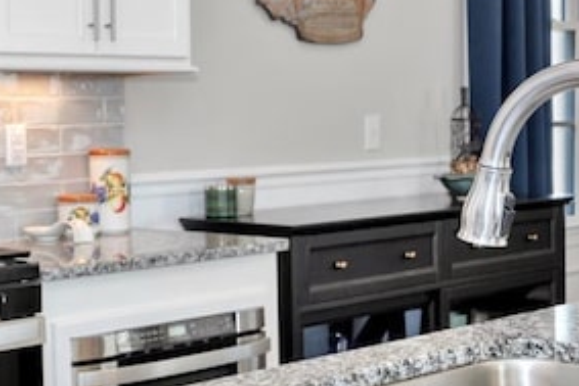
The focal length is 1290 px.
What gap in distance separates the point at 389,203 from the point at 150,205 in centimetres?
88

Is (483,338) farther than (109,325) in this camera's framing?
No

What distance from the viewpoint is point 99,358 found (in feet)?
9.68

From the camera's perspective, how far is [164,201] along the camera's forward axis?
385 cm

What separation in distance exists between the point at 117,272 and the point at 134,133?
0.87m

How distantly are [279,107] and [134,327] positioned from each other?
1.39 meters

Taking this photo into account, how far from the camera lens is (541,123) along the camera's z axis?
4.97 metres

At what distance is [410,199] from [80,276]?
180cm

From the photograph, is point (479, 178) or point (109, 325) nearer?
point (479, 178)

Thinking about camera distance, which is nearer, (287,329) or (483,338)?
(483,338)

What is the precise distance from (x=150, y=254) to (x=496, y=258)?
1441 millimetres

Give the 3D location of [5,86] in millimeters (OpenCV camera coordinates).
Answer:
(-767, -287, 3425)

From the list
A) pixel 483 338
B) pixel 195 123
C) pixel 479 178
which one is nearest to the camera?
pixel 479 178

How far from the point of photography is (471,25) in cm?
485

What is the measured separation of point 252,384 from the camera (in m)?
1.66

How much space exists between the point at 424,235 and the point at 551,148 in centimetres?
138

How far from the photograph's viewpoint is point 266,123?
420 cm

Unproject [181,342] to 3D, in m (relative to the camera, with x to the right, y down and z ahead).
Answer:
(-0.27, 0.37, 3.15)

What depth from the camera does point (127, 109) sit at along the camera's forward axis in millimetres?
3741

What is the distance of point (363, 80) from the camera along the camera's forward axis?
179 inches

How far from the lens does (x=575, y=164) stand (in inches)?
221

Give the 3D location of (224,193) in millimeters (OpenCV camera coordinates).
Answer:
(-194, 0, 3794)

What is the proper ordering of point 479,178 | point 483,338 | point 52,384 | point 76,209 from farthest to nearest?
point 76,209 → point 52,384 → point 483,338 → point 479,178
